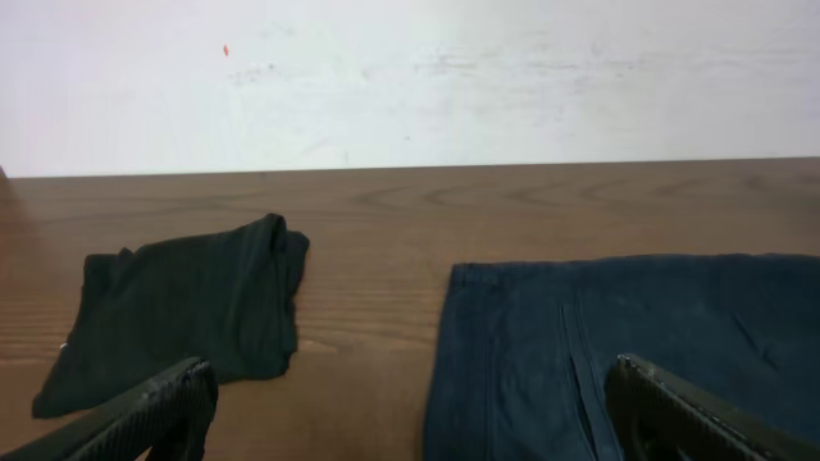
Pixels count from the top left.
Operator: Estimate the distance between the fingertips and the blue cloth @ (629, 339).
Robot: About 28.2 cm
